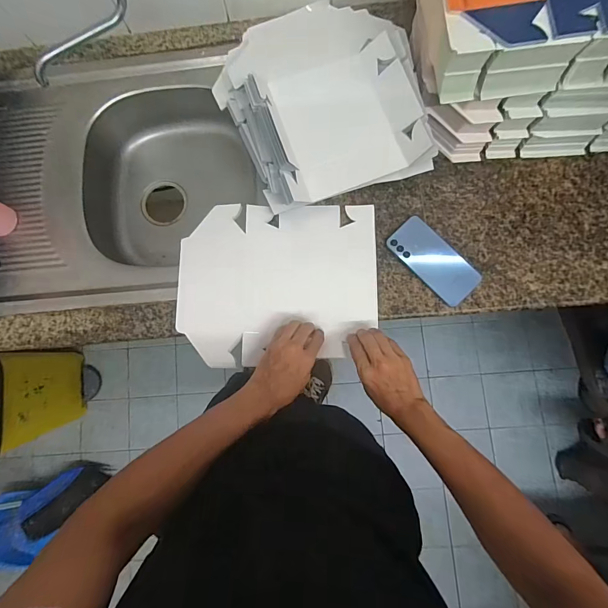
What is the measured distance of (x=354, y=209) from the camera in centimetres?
63.4

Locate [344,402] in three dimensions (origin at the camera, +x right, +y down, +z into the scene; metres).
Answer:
(0.149, 0.373, 1.419)

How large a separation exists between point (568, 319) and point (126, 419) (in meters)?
1.511

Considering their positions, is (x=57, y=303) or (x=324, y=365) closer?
(x=57, y=303)

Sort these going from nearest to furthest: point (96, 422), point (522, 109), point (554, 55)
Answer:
point (554, 55) < point (522, 109) < point (96, 422)

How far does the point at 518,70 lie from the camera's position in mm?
509

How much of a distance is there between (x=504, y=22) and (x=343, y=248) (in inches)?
14.68

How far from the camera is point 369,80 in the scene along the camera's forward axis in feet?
1.974

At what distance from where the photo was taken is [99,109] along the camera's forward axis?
0.661 m

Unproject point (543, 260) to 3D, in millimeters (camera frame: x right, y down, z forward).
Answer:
(401, -76, 636)

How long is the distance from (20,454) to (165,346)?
0.722 metres

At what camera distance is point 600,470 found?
4.118ft

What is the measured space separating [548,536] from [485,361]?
44.44 inches

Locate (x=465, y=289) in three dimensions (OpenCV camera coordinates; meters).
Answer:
(0.270, -0.028, 0.628)

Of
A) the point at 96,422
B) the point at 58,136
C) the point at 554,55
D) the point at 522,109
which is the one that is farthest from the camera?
the point at 96,422

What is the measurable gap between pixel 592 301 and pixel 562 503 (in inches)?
42.78

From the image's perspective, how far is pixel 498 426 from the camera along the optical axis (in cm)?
142.2

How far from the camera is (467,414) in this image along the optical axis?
141.5 centimetres

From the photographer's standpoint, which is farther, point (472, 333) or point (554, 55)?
point (472, 333)

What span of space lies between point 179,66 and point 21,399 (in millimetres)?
1033

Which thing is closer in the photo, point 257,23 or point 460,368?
point 257,23

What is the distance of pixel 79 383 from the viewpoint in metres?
1.333

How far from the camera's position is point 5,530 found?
125.4 cm
